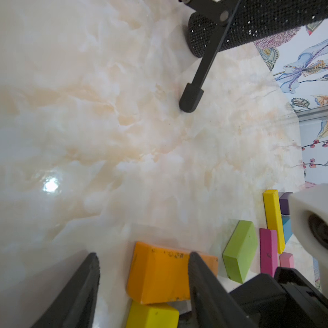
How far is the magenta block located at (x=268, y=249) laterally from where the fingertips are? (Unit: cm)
It comes to 17.7 cm to the right.
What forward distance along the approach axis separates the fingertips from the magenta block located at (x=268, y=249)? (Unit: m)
Around 0.118 m forward.
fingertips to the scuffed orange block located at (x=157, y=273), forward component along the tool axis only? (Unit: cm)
I'd say 0.7 cm.
